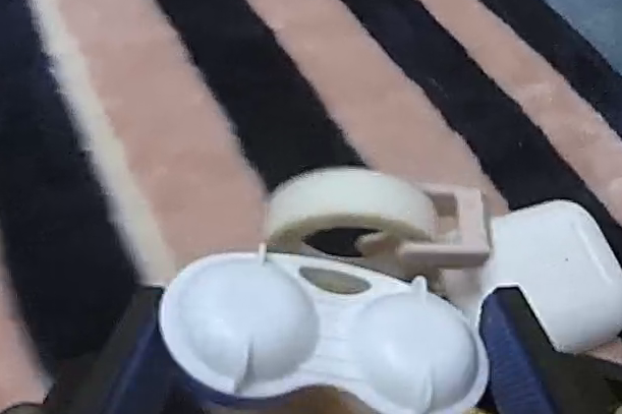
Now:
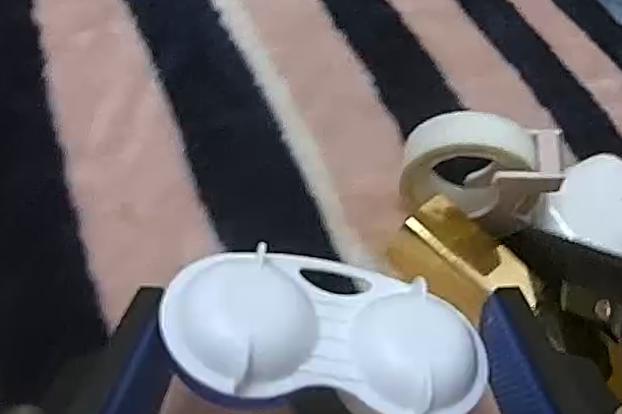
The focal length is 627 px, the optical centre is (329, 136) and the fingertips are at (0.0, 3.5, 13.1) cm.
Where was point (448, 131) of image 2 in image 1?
[318, 196]
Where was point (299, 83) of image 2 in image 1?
[138, 143]
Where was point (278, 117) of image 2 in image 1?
[108, 191]
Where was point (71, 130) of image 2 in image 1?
out of view
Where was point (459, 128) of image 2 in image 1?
[332, 192]
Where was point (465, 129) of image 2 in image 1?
[340, 193]
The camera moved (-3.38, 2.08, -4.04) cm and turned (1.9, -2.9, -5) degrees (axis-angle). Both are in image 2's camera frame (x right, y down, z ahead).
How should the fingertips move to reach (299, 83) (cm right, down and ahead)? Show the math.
Match in image 1: (138, 143)
Lens distortion: small
With the camera's turn undone = (138, 143) rotated by (-1.9, 2.9, 5) degrees = (171, 148)
Shift in x = 171 - 299 = -128 px
Pixels from centre = 171 - 329 = -158 px
Depth = (focal length * move right - pixels from centre * move ahead) / shift = (627 * (-3.38) - (-158) * (-4.04)) / (-128) = (-2119.26 - 638.32) / (-128) = -2757.58 / (-128) = 21.5 cm
Right of the camera = (x - centre x) * depth / focal length = (299 - 329) * 21.5 / 627 = -1.0 cm
Down from the camera = (y - centre y) * depth / focal length = (83 - 136) * 21.5 / 627 = -1.8 cm
From the fingertips = (right, down, depth) - fingertips = (-1.0, -1.8, 21.5) - (0.0, 3.5, 13.1) = (-1.0, -5.3, 8.4) cm
Is that point where the fingertips would close? no
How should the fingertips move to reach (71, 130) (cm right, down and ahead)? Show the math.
Match in image 1: out of view, so can't triangulate
Depth by eye ~ 17.2 cm
Right of the camera ~ -7.5 cm
Down from the camera ~ -0.2 cm
From the fingertips = (right, down, depth) - fingertips = (-7.5, -0.2, 17.2) - (0.0, 3.5, 13.1) = (-7.5, -3.7, 4.1) cm
Is that point where the fingertips would close? no
